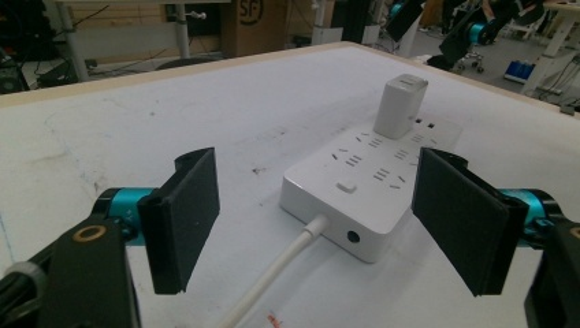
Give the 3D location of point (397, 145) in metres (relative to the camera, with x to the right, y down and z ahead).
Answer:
(0.100, -0.017, 0.276)

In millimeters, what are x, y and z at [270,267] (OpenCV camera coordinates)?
(-12, 61, 176)

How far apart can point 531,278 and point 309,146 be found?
20.9cm

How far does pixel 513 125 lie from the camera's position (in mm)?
422

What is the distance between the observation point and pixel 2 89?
1.25m

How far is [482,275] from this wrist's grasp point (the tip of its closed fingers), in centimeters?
5.9

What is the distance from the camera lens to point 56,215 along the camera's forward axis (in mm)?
207

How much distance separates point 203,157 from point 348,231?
5.17 inches

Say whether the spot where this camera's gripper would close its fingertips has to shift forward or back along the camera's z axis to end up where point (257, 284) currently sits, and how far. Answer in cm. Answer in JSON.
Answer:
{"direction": "forward", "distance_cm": 5.4}

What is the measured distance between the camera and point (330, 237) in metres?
0.21

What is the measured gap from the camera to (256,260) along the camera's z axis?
0.639 ft

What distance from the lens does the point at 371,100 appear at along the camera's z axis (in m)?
0.44

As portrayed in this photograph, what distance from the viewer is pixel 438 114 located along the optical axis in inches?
16.76

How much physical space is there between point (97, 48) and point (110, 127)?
162.7 cm

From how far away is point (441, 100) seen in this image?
0.47m

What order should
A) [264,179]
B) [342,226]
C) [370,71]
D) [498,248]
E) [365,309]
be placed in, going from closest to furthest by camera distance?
[498,248], [365,309], [342,226], [264,179], [370,71]

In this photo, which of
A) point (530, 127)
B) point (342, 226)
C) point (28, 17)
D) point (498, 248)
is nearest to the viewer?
point (498, 248)

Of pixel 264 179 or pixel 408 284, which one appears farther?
pixel 264 179

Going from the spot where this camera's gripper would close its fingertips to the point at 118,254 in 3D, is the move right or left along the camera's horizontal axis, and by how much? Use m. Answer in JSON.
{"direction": "left", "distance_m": 0.044}

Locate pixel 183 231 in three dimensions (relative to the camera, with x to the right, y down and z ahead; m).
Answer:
(-0.028, 0.018, 0.079)

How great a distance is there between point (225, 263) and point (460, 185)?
0.15 meters

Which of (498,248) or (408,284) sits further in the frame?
(408,284)

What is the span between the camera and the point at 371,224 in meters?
0.19

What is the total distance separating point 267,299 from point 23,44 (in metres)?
2.86

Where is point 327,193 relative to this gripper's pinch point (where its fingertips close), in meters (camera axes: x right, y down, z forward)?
(0.017, 0.013, 0.096)

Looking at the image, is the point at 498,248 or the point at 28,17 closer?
the point at 498,248

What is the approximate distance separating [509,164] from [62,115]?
49.5 centimetres
